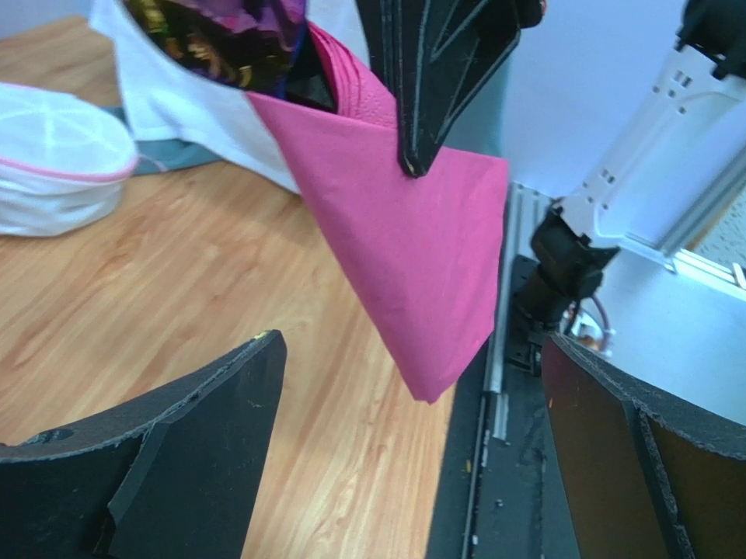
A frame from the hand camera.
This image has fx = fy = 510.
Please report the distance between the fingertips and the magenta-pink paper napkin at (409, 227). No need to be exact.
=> 2 inches
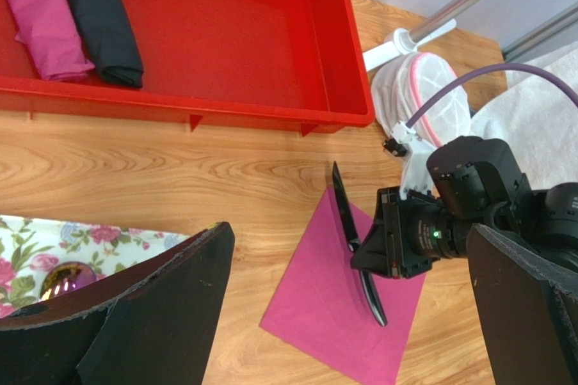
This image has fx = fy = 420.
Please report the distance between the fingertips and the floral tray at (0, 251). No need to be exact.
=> 14 inches
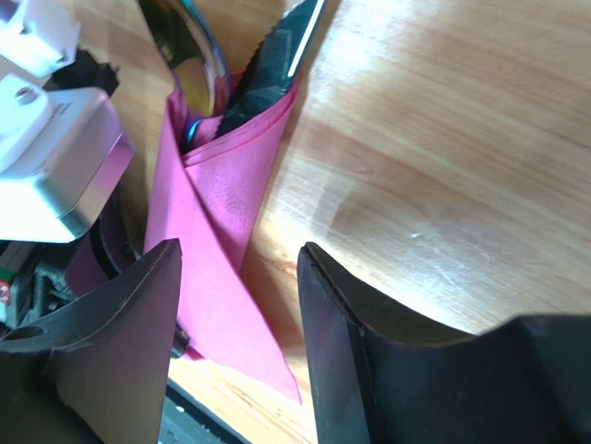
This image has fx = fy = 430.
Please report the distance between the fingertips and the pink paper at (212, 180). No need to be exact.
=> 1 inch
